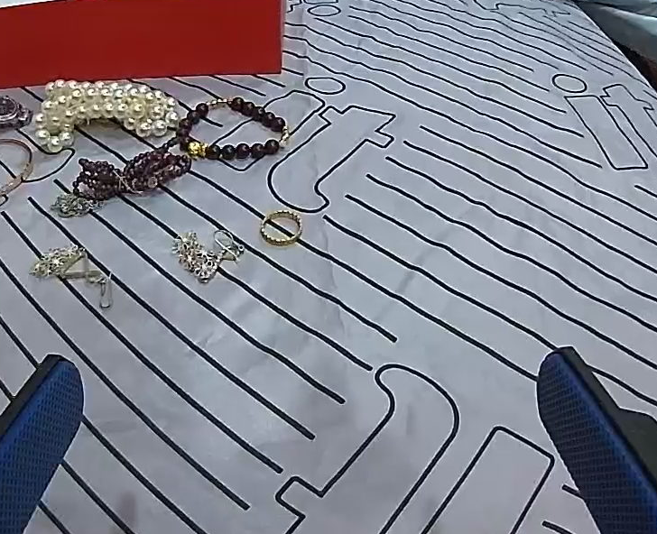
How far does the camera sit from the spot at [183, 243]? Around 26.2 cm
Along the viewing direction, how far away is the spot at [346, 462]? Around 20.0 cm
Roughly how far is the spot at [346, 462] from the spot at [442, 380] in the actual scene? Around 5.2 cm
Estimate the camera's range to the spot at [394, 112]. Around 33.4 cm
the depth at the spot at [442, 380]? Around 22.2 cm
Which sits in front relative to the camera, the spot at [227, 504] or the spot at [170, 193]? The spot at [227, 504]
